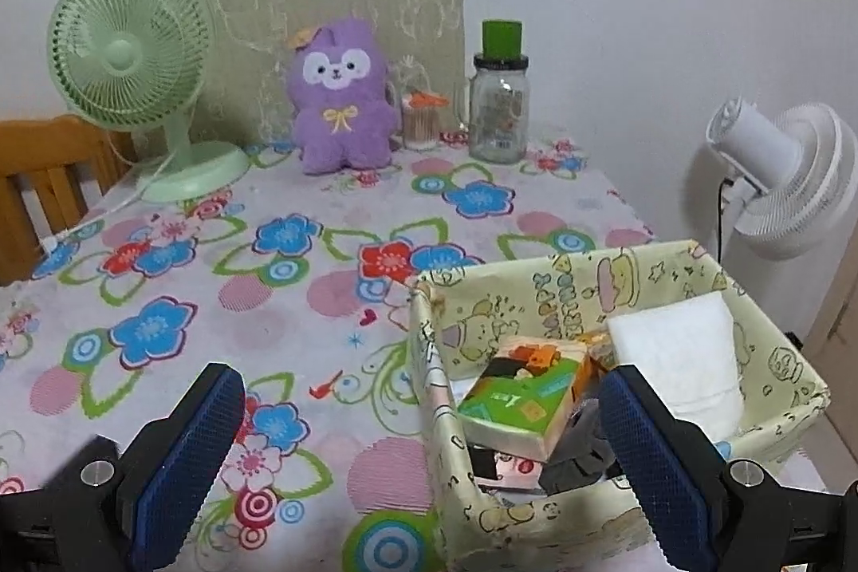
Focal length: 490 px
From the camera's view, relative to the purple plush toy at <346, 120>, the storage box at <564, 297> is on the right.
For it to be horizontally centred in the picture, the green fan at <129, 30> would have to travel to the right.
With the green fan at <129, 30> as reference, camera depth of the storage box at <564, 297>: closer.
